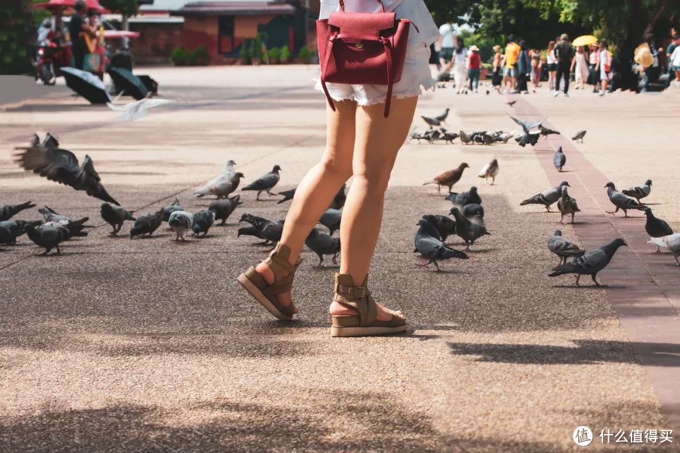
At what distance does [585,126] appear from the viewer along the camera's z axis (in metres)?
19.8

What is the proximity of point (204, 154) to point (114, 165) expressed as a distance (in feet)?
5.76

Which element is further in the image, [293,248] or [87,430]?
[293,248]

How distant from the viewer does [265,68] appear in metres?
69.2

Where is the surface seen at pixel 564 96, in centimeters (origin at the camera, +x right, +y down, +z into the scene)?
(727, -421, 3384)

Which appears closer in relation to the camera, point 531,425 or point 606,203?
point 531,425

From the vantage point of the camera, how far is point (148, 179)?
11.3 m

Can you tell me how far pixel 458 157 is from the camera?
13914 mm

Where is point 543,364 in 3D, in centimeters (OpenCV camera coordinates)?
(82, 56, 420)

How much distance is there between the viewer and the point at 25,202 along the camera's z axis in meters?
9.27

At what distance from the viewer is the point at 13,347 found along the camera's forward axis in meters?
4.63

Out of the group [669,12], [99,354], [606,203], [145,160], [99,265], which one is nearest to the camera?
[99,354]

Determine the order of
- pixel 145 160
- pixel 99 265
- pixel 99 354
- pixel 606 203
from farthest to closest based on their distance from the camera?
1. pixel 145 160
2. pixel 606 203
3. pixel 99 265
4. pixel 99 354

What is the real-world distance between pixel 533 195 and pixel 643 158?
4209 millimetres

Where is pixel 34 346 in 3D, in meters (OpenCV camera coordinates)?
(-1.35, 0.53, 4.64)

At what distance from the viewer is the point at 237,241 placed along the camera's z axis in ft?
24.7

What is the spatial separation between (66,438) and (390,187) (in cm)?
738

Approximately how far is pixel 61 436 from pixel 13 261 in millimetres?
3574

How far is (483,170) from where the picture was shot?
10922 mm

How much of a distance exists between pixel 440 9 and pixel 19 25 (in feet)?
133

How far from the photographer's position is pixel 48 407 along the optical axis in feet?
12.4

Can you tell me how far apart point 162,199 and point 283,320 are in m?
4.85
